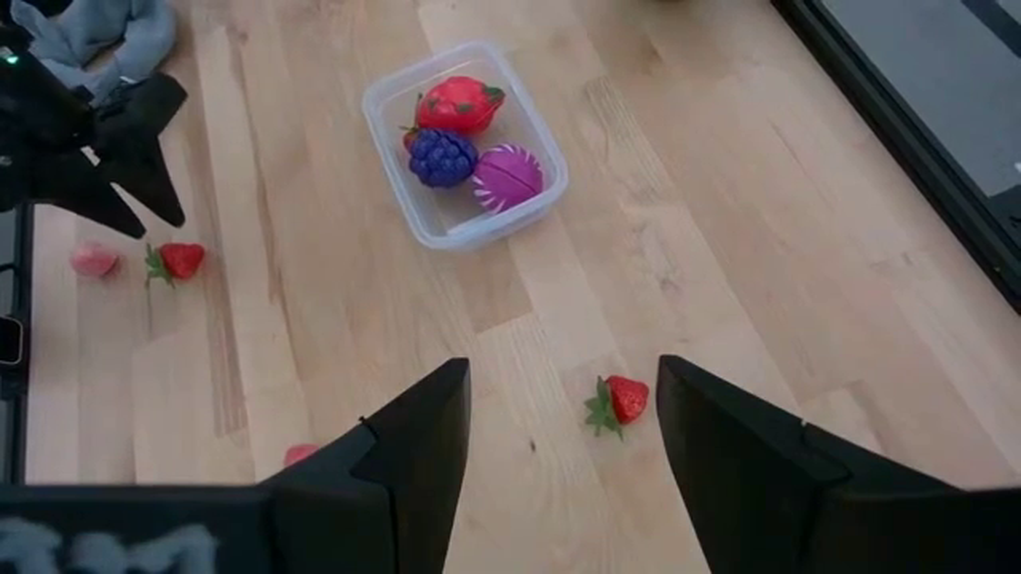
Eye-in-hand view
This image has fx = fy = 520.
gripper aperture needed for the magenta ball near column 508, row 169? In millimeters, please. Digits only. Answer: 53
